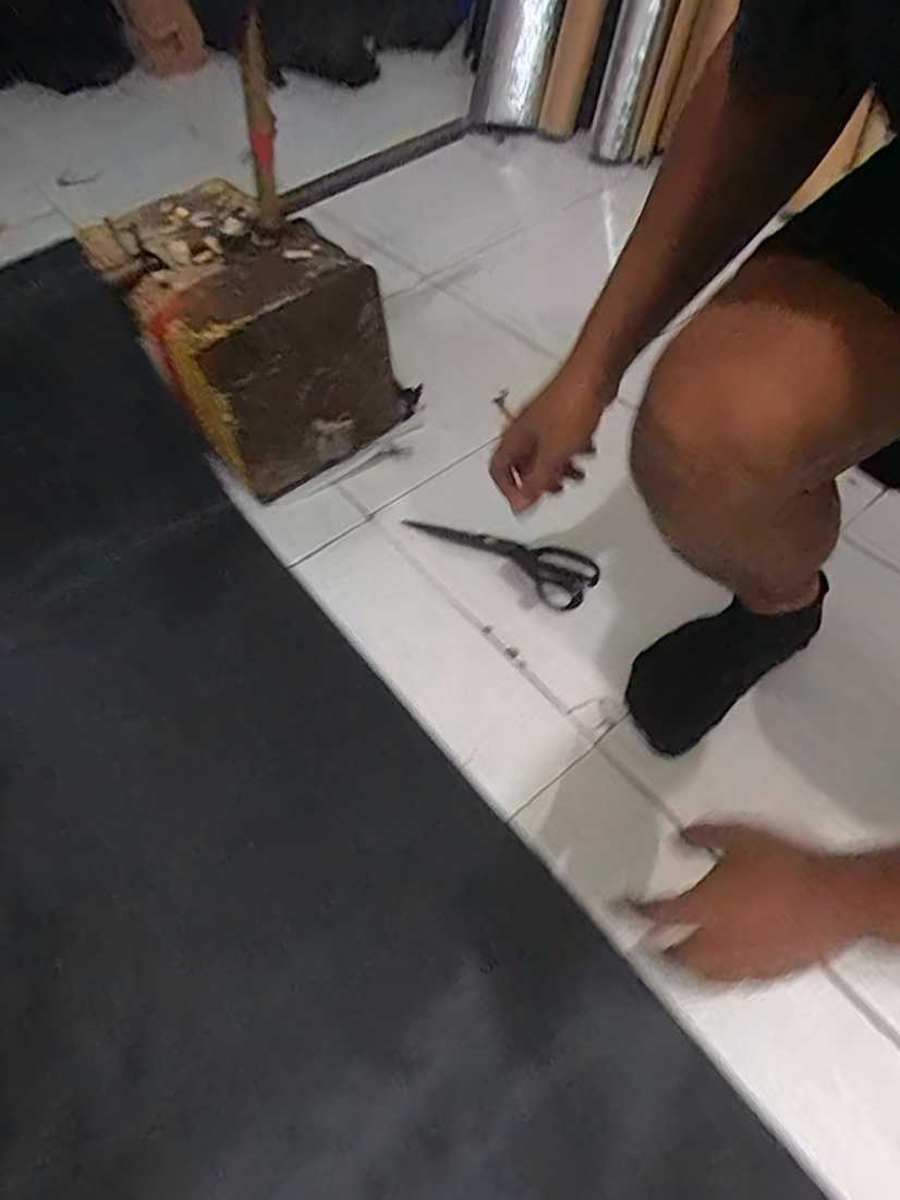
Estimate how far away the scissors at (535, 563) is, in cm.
78.3
